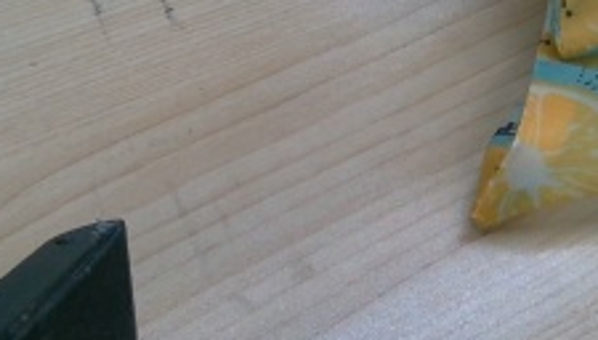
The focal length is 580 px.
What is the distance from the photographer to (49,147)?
166 millimetres

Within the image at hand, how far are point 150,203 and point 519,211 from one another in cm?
9.3

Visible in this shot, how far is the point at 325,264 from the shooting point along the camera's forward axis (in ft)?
0.461

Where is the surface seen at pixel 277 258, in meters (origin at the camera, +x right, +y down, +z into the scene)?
(-0.005, 0.022, 0.142)

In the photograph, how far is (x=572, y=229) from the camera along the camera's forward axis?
141 millimetres

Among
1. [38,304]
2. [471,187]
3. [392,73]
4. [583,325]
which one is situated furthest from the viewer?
[392,73]

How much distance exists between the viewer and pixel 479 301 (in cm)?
13.3

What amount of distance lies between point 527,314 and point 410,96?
0.227ft

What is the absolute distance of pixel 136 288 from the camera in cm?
14.0

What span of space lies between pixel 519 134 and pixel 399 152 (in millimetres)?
33

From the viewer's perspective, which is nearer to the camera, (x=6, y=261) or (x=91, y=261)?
(x=91, y=261)

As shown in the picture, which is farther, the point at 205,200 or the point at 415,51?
the point at 415,51

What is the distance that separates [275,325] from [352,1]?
10.9 centimetres

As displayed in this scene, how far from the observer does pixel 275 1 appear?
19.2 centimetres

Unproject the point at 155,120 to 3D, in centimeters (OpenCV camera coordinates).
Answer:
(-4.1, -1.4, 16.8)

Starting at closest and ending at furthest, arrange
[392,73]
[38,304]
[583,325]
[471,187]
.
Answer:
[38,304], [583,325], [471,187], [392,73]

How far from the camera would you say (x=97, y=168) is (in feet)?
0.528

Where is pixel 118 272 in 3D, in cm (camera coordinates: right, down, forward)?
(-2.7, 1.6, 8.7)

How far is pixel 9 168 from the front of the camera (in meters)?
0.163

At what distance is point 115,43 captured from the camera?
0.186 meters

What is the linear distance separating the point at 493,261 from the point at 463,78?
0.191 feet

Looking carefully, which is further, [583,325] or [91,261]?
[583,325]

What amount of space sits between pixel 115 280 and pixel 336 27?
0.398 feet
